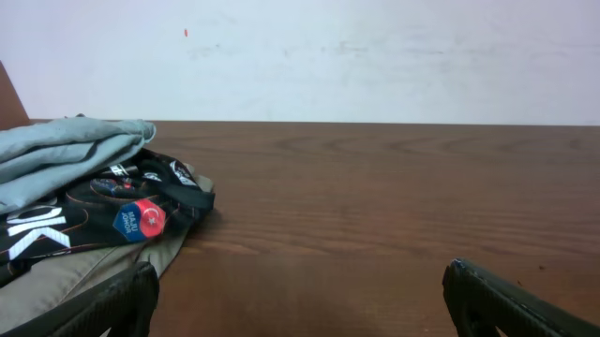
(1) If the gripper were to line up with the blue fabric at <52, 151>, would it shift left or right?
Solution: left
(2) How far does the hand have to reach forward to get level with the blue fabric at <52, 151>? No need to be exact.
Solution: 16 cm
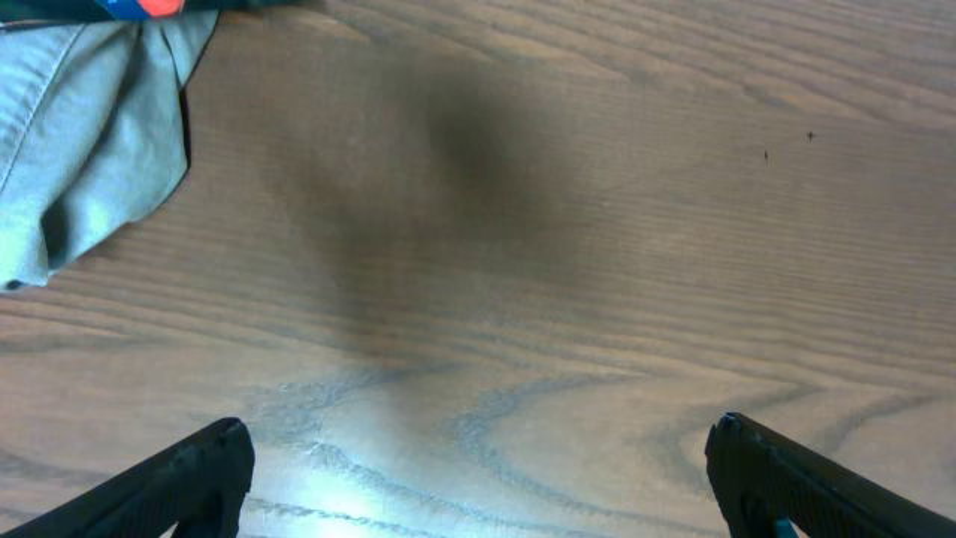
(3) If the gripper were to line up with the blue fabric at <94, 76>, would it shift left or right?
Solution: left
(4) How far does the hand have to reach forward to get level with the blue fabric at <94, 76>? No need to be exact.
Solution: 16 cm
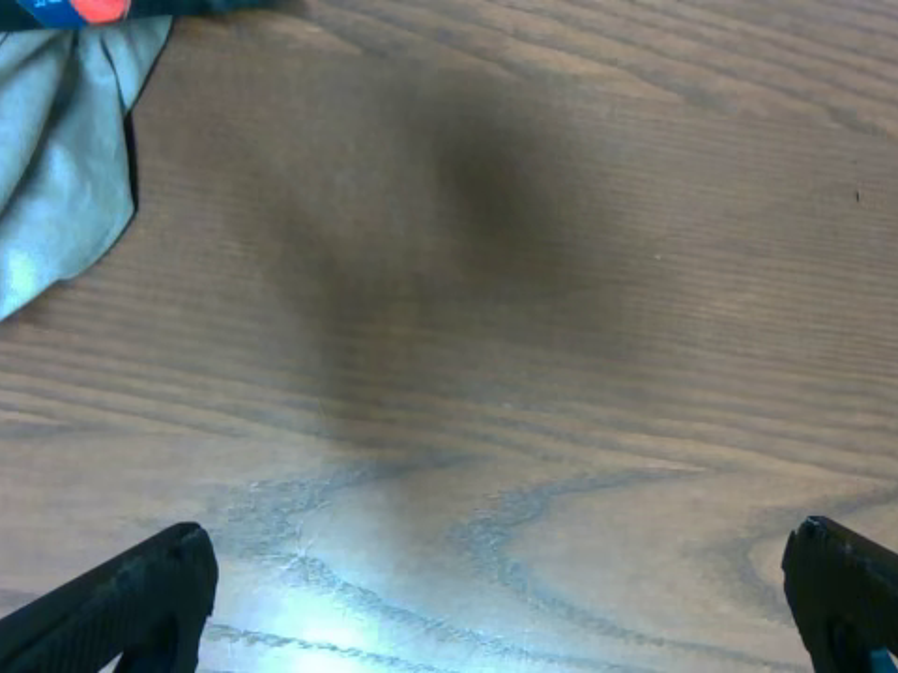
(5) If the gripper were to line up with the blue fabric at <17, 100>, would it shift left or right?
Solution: left
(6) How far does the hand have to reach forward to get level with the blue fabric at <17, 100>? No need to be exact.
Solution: 16 cm
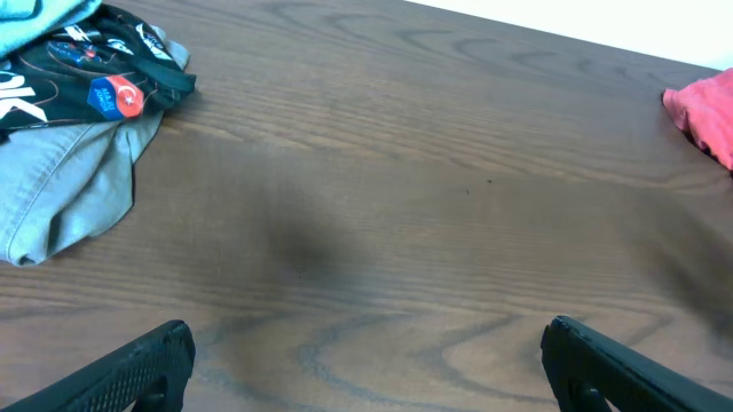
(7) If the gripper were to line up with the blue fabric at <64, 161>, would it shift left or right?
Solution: left
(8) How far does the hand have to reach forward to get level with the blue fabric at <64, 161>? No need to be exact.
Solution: 20 cm
